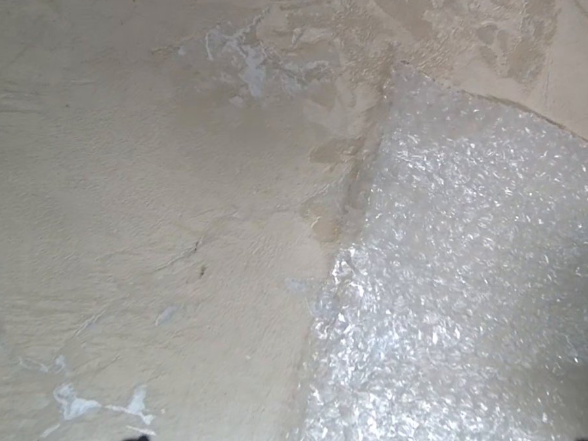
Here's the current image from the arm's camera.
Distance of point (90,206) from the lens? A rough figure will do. 213 millimetres
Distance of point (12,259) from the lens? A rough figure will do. 211 millimetres
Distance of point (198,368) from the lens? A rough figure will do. 222 millimetres
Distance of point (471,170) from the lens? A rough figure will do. 235 millimetres
